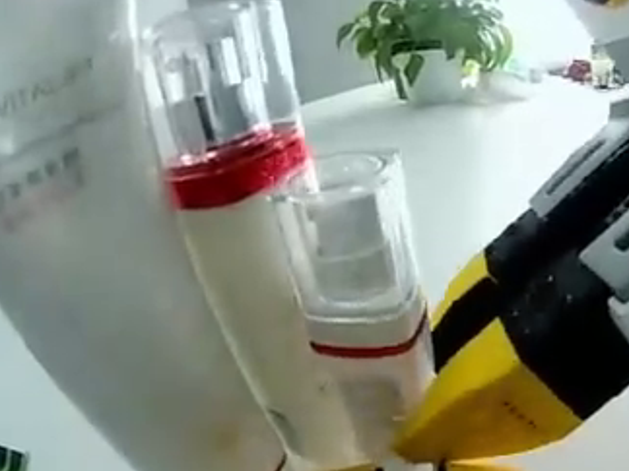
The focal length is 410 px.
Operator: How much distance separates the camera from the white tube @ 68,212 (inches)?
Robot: 3 inches
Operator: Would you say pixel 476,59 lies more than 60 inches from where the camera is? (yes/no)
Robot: no
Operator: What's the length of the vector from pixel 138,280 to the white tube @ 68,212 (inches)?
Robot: 1 inch
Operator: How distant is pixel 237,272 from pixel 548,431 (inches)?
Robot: 3 inches
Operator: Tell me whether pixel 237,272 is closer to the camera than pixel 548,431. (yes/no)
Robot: no
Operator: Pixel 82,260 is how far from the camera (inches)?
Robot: 3 inches
